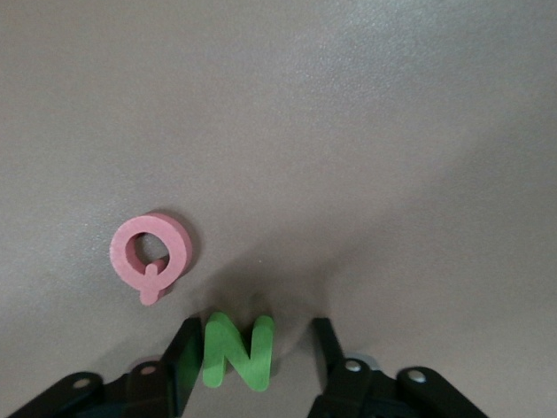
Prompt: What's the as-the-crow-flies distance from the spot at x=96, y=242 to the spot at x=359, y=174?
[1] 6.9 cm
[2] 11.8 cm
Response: [2] 11.8 cm

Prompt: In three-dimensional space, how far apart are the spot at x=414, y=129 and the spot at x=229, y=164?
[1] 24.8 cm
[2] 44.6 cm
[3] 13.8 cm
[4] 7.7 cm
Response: [4] 7.7 cm

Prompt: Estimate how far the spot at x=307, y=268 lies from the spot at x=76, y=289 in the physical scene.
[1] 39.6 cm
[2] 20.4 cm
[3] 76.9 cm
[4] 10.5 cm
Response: [4] 10.5 cm

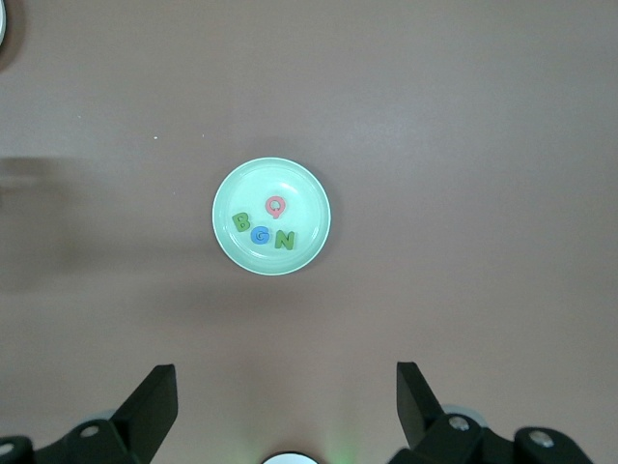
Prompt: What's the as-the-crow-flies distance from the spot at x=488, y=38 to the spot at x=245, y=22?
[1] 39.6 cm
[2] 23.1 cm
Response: [1] 39.6 cm

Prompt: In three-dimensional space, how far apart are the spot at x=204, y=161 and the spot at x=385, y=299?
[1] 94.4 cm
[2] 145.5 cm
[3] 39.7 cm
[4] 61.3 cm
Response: [3] 39.7 cm

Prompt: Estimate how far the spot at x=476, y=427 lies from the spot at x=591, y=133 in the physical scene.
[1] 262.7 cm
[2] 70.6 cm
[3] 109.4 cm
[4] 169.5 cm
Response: [2] 70.6 cm

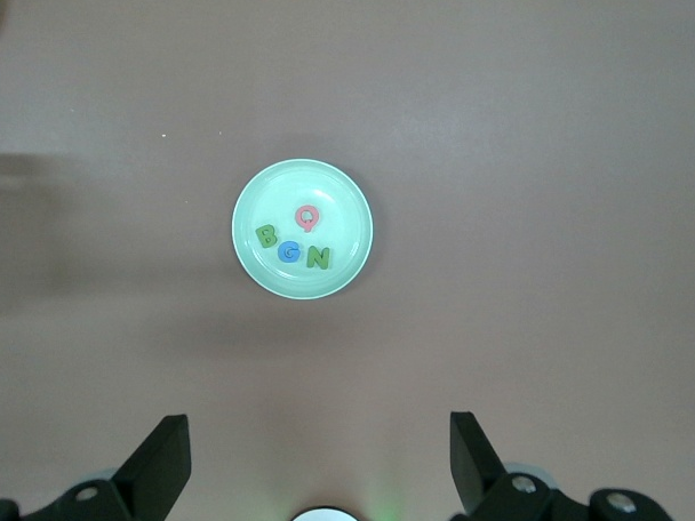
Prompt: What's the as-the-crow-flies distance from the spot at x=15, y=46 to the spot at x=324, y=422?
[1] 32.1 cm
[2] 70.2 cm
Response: [2] 70.2 cm

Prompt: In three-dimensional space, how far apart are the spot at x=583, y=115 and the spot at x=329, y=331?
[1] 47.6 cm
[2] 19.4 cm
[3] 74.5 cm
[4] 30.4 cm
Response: [1] 47.6 cm

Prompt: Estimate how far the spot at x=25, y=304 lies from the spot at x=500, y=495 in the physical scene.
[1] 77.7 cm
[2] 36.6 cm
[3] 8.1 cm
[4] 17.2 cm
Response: [1] 77.7 cm

